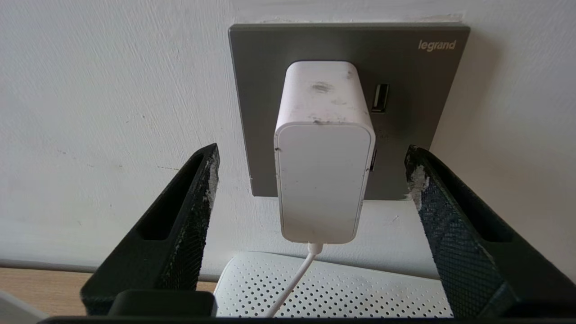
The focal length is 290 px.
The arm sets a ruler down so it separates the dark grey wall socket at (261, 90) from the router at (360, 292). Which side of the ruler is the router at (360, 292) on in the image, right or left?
Right
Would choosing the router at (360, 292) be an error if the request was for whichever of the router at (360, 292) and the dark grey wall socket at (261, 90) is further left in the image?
Yes
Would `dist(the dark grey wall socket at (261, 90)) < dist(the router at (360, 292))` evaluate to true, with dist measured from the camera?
Yes
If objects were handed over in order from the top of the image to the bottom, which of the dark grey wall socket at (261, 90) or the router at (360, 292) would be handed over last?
The router
